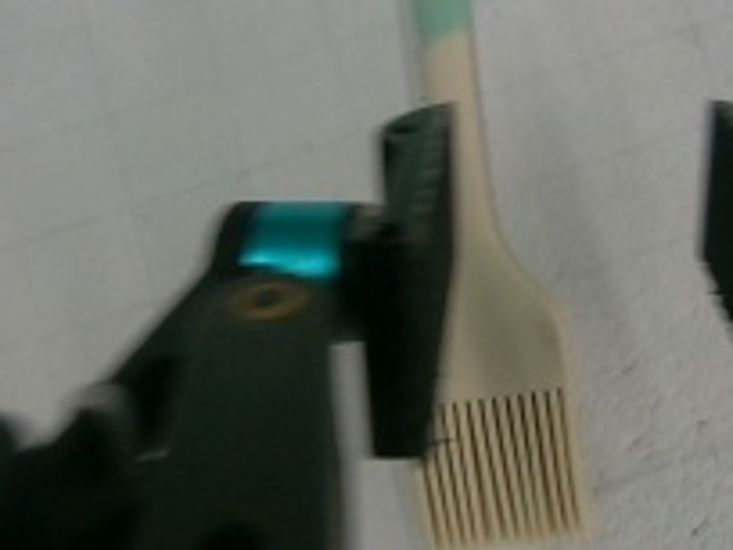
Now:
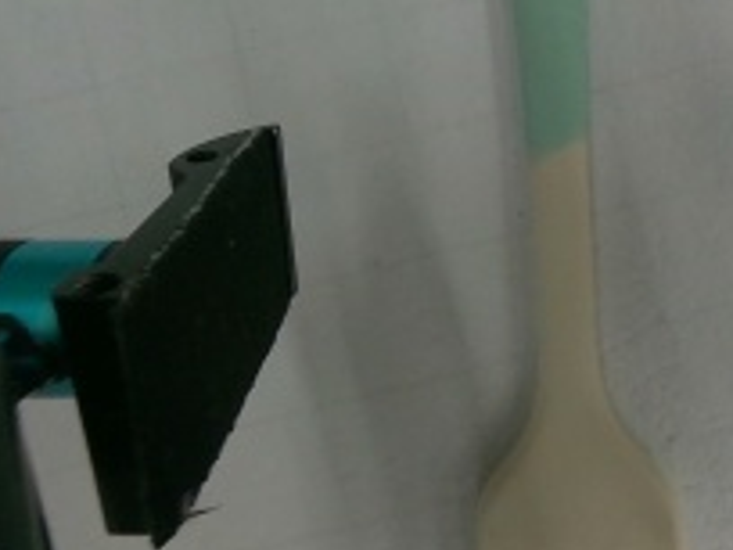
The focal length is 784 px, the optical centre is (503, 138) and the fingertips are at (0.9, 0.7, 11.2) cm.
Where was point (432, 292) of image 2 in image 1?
[355, 167]
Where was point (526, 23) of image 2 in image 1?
out of view
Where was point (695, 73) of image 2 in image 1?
out of view
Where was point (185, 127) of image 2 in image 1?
[156, 51]
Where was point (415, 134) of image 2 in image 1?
[335, 43]
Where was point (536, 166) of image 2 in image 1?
[431, 61]
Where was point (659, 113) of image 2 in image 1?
[528, 12]
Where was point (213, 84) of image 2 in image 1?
[177, 17]
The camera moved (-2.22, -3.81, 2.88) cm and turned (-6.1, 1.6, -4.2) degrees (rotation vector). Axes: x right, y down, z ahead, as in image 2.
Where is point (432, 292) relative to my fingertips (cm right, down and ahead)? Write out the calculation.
In image 1: (355, 167)
Lens distortion: small
With the camera's turn undone = (355, 167) rotated by (6.1, -1.6, 4.2) degrees = (333, 72)
Disparity in y = 72 - 292 = -220 px
Pixels from centre = 72 - 138 = -66 px
Depth = (focal length * move down - pixels from centre * move ahead) / disparity = (784 * (-3.81) - (-66) * 2.88) / (-220) = (-2987.04 - (-190.08)) / (-220) = -2796.96 / (-220) = 12.7 cm
Right of the camera = (x - centre x) * depth / focal length = (432 - 503) * 12.7 / 784 = -1.2 cm
Down from the camera = (y - centre y) * depth / focal length = (292 - 138) * 12.7 / 784 = 2.5 cm
Offset = (right, down, depth) - fingertips = (-1.2, 2.5, 12.7) - (0.9, 0.7, 11.2) = (-2.1, 1.8, 1.5) cm
Is that point where the fingertips would close? no
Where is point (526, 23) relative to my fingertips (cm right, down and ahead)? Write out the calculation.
In image 1: out of view, so can't triangulate
Depth by eye ~ 12.7 cm
Right of the camera = (x - centre x) * depth / focal length = (526 - 503) * 12.7 / 784 = 0.4 cm
Down from the camera = (y - centre y) * depth / focal length = (23 - 138) * 12.7 / 784 = -1.9 cm
Offset = (right, down, depth) - fingertips = (0.4, -1.9, 12.7) - (0.9, 0.7, 11.2) = (-0.5, -2.6, 1.5) cm
Is that point where the fingertips would close? no
